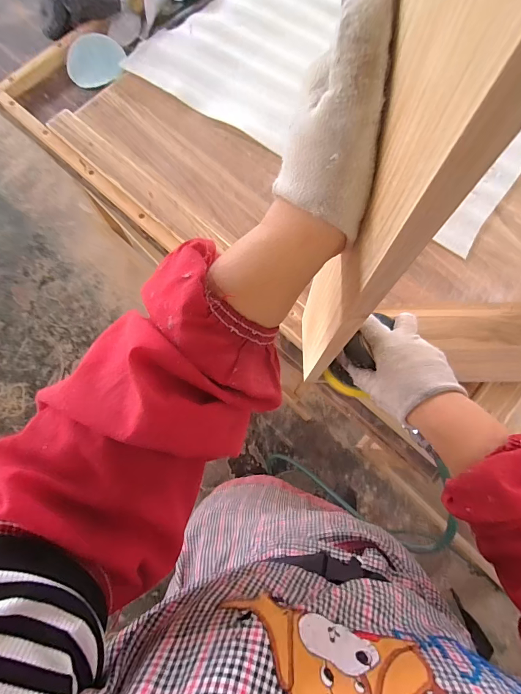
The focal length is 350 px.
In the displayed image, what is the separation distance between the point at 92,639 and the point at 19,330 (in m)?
1.605

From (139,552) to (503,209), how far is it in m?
0.733

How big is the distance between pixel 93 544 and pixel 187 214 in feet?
1.689

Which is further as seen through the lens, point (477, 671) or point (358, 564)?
point (358, 564)

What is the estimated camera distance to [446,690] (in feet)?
0.588

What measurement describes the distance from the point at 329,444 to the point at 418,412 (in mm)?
1051

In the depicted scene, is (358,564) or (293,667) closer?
(293,667)

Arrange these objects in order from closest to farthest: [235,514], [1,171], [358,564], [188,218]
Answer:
[358,564] < [235,514] < [188,218] < [1,171]

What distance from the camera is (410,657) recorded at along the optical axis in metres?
0.201

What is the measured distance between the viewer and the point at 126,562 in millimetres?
203

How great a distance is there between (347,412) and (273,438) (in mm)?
858

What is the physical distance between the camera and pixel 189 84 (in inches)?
26.72

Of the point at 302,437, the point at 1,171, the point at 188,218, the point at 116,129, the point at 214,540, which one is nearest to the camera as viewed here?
the point at 214,540

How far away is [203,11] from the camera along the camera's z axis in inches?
28.24

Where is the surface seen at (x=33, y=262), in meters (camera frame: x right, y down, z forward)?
(-0.975, -0.364, 1.520)

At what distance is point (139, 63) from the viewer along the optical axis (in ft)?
2.300

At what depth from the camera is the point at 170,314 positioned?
18.6cm

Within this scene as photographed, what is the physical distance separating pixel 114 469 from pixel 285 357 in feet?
1.309

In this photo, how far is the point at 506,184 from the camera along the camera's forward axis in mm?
620

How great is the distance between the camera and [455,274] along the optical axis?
577 mm

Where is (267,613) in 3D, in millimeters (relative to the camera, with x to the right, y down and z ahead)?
(4, 151, 200)

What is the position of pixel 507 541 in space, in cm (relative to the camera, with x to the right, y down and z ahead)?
(19.1, 15.1, 27.4)
